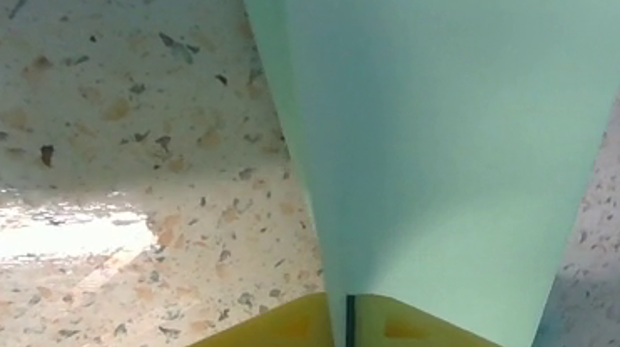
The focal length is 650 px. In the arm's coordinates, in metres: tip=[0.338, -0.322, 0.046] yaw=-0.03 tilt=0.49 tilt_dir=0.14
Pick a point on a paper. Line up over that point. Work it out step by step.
Paper: pixel (445, 47)
Spot straight below the gripper: (264, 211)
Offset right in the picture ≈ 0.032 m
Offset up in the picture ≈ 0.030 m
Picture right, in the arm's axes = (cos(yaw), sin(yaw)) = (cos(-0.03), sin(-0.03)) = (1.000, -0.030)
Picture up, in the arm's axes = (-sin(yaw), cos(yaw)) = (0.030, 1.000)
Move = offset right × picture right + offset up × picture up = 0.032 × (1.000, -0.030) + 0.030 × (0.030, 1.000) = (0.033, 0.029) m
Target = tip + move = (0.338, -0.322) + (0.033, 0.029) = (0.371, -0.293) m
Distance to move = √(0.033² + 0.029²) = 0.044 m
Lined up before the move (within 0.02 m)? 0.044 ≥ 0.02, so no
